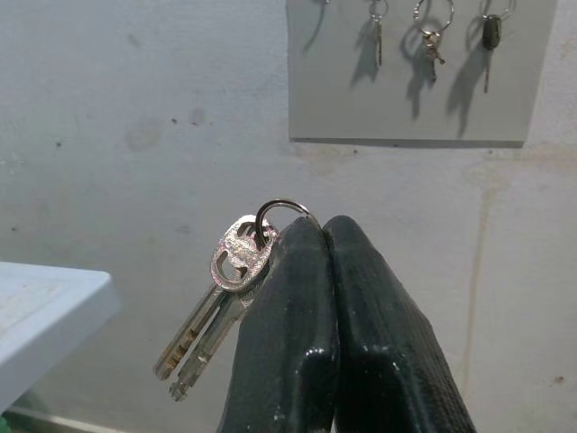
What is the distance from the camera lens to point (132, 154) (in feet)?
1.901

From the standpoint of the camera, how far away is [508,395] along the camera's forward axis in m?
0.541

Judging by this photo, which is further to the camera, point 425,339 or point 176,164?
point 176,164

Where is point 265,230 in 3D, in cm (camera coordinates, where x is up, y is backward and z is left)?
(-0.6, -10.8, 0.7)

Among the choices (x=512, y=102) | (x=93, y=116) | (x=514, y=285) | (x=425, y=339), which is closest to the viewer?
(x=425, y=339)

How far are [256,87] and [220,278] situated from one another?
415 mm

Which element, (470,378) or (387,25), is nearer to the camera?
(387,25)

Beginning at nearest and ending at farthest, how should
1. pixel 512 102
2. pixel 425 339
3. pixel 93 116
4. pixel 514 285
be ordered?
pixel 425 339 → pixel 512 102 → pixel 514 285 → pixel 93 116

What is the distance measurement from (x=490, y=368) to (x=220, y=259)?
567 millimetres

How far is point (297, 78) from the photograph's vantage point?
0.458 m

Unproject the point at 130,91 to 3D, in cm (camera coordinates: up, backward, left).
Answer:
(17.8, -54.1, 23.6)

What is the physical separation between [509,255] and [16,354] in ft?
1.788

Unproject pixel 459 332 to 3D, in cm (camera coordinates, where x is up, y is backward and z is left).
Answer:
(-17.4, -52.6, -24.5)

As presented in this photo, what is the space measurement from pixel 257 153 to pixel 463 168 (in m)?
0.267

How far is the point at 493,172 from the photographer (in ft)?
1.435

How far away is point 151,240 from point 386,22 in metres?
0.488

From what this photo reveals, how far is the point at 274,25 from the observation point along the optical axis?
1.459 feet

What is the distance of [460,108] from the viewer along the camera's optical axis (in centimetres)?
41.8

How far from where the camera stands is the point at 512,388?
21.06 inches

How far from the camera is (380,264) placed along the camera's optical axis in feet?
0.238

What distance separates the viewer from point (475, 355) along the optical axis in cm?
53.2

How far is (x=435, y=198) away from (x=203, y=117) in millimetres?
334

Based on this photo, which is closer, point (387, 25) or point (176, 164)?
point (387, 25)
